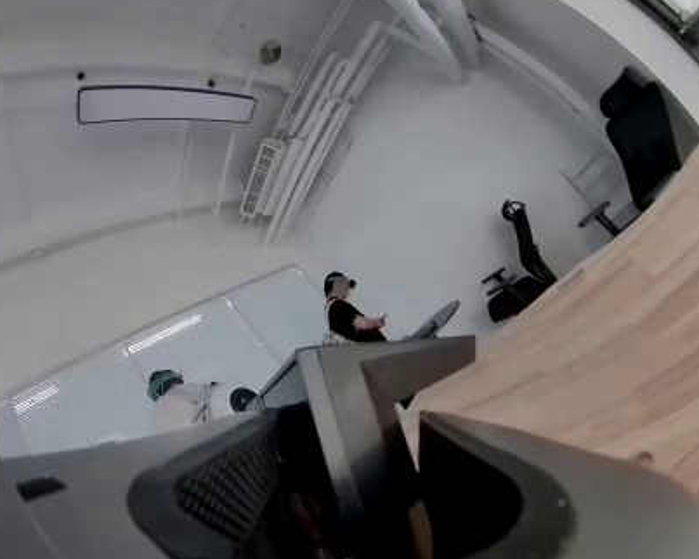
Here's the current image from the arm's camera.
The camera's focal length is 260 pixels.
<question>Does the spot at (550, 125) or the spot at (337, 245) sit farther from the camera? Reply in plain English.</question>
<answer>I think the spot at (337, 245).</answer>
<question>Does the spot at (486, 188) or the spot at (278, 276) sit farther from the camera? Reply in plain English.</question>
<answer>I think the spot at (278, 276).</answer>
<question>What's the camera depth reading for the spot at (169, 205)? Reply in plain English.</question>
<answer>That's 2.55 m.</answer>
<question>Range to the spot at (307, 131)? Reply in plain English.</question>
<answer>I'd estimate 2.40 m.</answer>
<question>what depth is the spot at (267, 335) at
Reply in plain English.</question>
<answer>I'd estimate 2.60 m.</answer>
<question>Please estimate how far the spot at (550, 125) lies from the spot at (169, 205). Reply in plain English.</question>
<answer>approx 3.78 m</answer>
